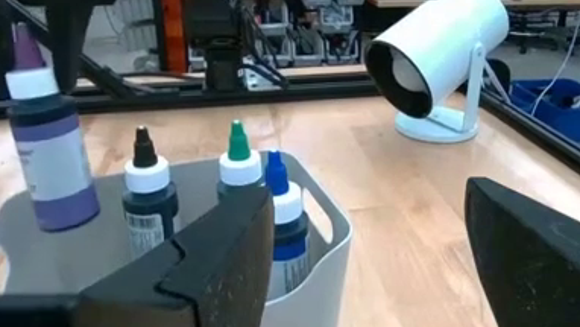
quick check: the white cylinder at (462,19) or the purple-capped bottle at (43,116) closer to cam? The purple-capped bottle
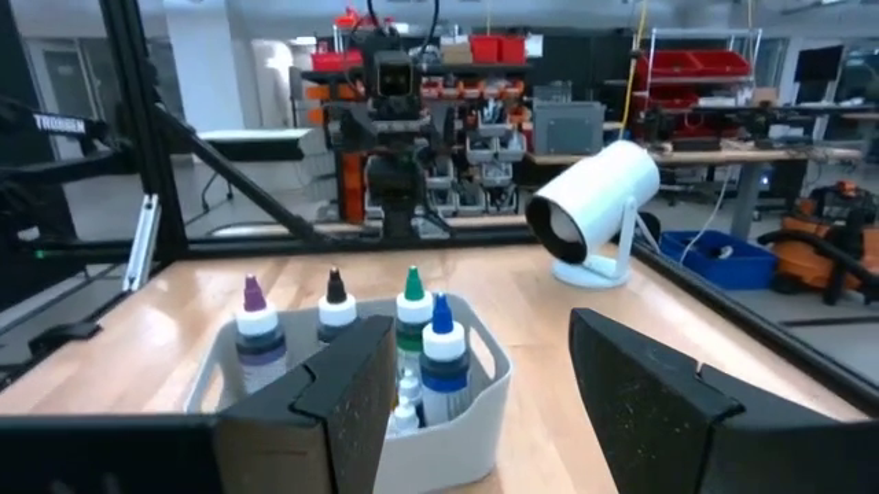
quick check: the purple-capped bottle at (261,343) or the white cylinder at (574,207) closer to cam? The purple-capped bottle
